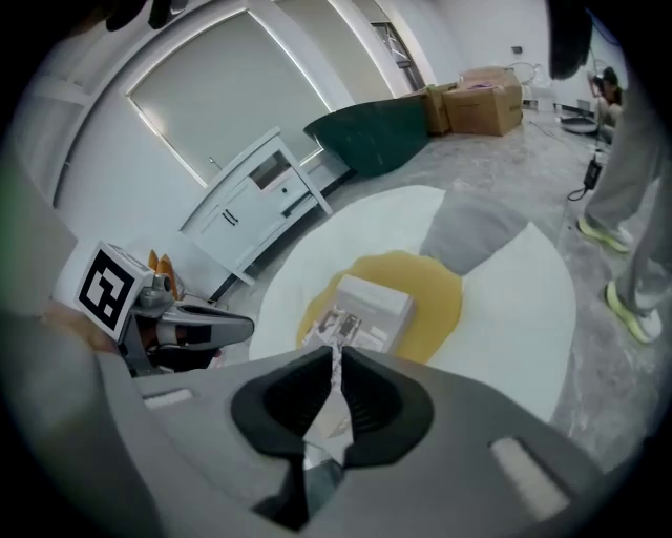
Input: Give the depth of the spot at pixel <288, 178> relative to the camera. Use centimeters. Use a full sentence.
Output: From the lens, the spot at pixel <288, 178> is about 95.6 cm away.
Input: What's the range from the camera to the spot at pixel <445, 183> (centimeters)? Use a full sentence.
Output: Relative to the camera, the spot at pixel <445, 183> sits at a depth of 72.9 cm.
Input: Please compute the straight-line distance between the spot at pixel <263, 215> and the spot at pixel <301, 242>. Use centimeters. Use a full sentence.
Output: Taking depth into account, the spot at pixel <263, 215> and the spot at pixel <301, 242> are 59.6 cm apart.
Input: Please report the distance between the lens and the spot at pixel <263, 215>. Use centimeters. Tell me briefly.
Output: The depth of the spot at pixel <263, 215> is 102.3 cm.
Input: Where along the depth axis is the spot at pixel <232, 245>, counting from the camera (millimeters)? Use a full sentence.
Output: The estimated depth of the spot at pixel <232, 245> from the camera is 1037 mm.
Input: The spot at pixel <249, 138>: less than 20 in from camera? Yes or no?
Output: No.
